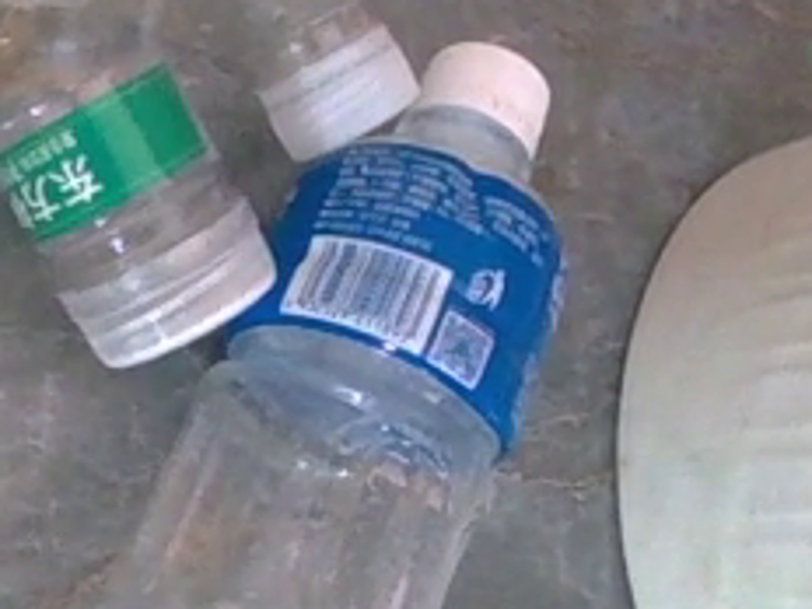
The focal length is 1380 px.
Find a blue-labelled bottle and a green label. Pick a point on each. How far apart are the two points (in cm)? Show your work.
Blue-labelled bottle: at (288, 568), depth ≈ 25.8 cm
Green label: at (85, 166), depth ≈ 24.9 cm
Offset in the image plane ≈ 8.3 cm
Depth offset = 25.8 - 24.9 = 0.9 cm
Straight-line distance = √(offset in the image plane² + depth offset²) = √(8.3² + 0.9²) = 8.3 cm
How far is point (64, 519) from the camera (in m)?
0.28
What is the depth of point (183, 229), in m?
0.26
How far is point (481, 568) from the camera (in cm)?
34.2
